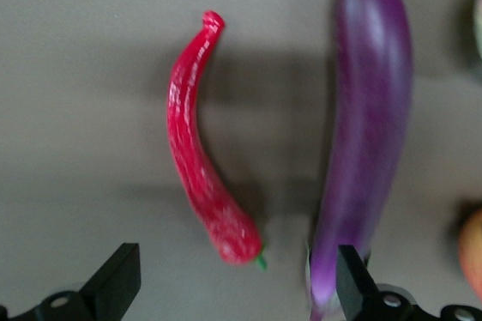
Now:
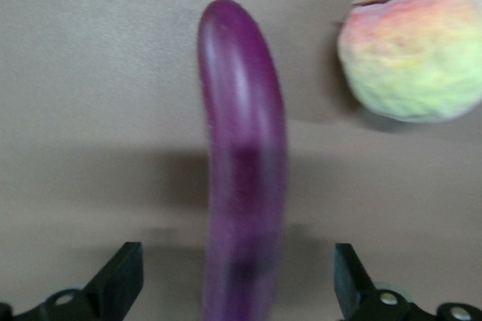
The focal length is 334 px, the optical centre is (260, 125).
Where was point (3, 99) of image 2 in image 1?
[160, 54]
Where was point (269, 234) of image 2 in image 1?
[385, 181]
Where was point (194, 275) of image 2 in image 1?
[307, 204]
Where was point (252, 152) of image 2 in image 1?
[383, 113]
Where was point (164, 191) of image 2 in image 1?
[289, 136]
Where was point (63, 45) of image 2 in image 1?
[209, 4]
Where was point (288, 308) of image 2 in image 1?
[381, 236]
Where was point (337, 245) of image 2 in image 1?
on the gripper
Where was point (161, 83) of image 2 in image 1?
[294, 40]
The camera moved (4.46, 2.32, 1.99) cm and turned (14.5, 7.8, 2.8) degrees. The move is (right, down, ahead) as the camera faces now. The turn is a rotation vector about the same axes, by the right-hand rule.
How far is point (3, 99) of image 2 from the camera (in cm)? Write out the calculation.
In image 1: (160, 54)
Lens distortion: small
With the camera's turn undone = (160, 54) rotated by (-14.5, -7.8, -2.8) degrees = (109, 144)
Disparity in x = 109 - 3 = 106 px
Pixels from centre = 109 - 260 = -151 px
Depth = (focal length * move right - pixels from centre * move ahead) / disparity = (334 * 4.46 - (-151) * 1.99) / 106 = (1489.64 - (-300.49)) / 106 = 1790.13 / 106 = 16.9 cm
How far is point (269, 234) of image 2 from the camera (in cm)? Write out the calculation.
In image 1: (385, 181)
Lens distortion: small
With the camera's turn undone = (385, 181) rotated by (-14.5, -7.8, -2.8) degrees = (347, 264)
Disparity in x = 347 - 269 = 78 px
Pixels from centre = 347 - 260 = 87 px
Depth = (focal length * move right - pixels from centre * move ahead) / disparity = (334 * 4.46 - 87 * 1.99) / 78 = (1489.64 - 173.13) / 78 = 1316.51 / 78 = 16.9 cm
